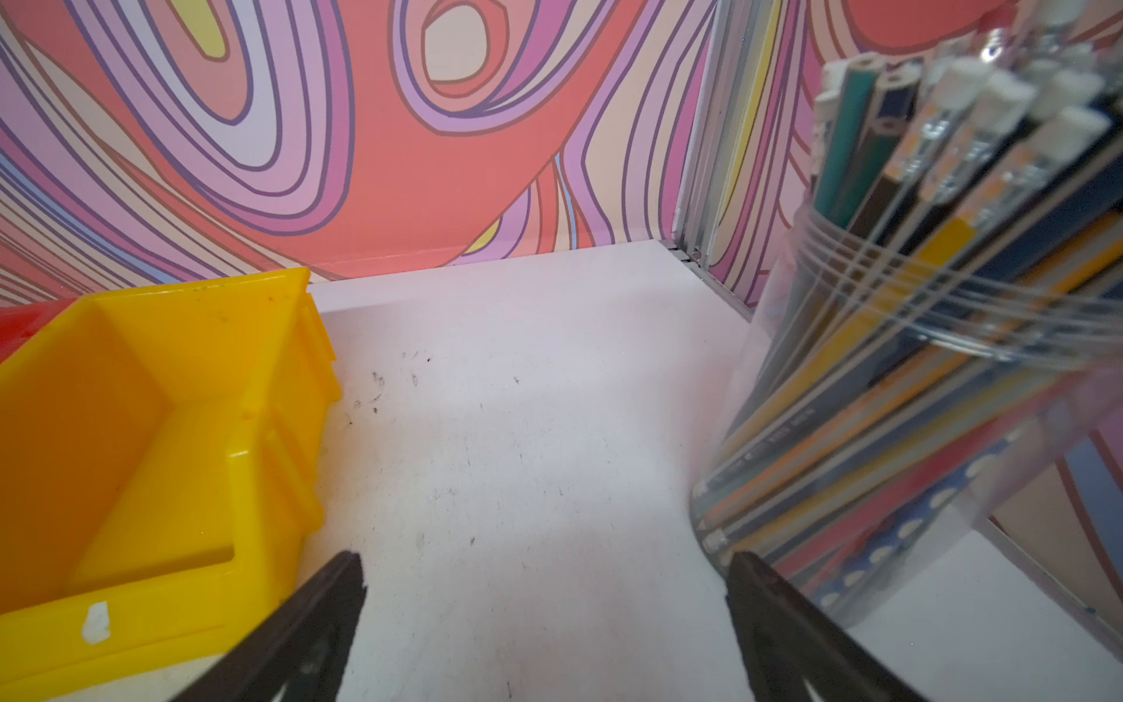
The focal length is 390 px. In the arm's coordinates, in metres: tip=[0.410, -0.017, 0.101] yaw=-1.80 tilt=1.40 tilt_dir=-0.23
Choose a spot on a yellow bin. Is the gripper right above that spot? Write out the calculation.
Yellow bin: pixel (169, 393)
Going straight down, the gripper lands at: (541, 700)
Gap right in the picture ≈ -0.240 m
Gap up in the picture ≈ 0.147 m
Picture right, in the arm's axes = (cos(yaw), sin(yaw)) = (cos(-1.80), sin(-1.80)) = (-0.227, -0.974)
Picture up, in the arm's axes = (-sin(yaw), cos(yaw)) = (0.974, -0.227)
Move = gap right × picture right + gap up × picture up = -0.240 × (-0.227, -0.974) + 0.147 × (0.974, -0.227) = (0.198, 0.200) m
Target = tip + move = (0.410, -0.017) + (0.198, 0.200) = (0.608, 0.183) m
Distance to move = √(0.198² + 0.200²) = 0.281 m
Lined up (within 0.02 m)? 0.281 ≥ 0.02, so no
